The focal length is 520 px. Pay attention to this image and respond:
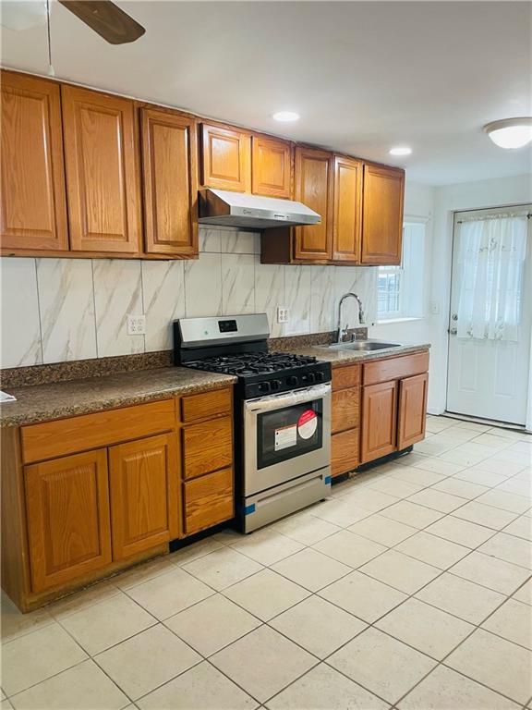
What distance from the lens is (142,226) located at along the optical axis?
2.70m

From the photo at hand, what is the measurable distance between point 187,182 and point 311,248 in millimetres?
1065

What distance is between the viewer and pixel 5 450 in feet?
7.07

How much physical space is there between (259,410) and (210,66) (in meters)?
1.66

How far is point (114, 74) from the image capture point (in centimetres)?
232

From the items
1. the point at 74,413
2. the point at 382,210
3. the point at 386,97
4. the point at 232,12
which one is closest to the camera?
the point at 232,12

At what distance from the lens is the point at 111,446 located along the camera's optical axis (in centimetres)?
233

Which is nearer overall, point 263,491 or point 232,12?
point 232,12

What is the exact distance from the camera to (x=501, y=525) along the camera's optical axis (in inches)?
119

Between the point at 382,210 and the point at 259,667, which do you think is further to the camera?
the point at 382,210

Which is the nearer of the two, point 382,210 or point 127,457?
point 127,457

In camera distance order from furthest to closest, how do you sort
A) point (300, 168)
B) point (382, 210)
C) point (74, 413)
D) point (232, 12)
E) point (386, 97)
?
point (382, 210), point (300, 168), point (386, 97), point (74, 413), point (232, 12)

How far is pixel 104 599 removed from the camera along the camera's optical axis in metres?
2.32

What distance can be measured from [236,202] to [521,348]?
131 inches

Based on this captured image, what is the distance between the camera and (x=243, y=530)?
2895 mm

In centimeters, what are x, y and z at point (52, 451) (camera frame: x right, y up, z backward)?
(-88, -40, -215)

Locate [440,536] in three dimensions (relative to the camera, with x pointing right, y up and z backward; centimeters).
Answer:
(96, -100, -289)

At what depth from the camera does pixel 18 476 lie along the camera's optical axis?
2.08m

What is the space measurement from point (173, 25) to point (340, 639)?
2382 mm

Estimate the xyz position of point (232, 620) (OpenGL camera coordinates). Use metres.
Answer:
(-0.14, -1.11, -2.18)

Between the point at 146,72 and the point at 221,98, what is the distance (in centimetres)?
45

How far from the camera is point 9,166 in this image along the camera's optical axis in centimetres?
221

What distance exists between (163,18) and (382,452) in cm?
311
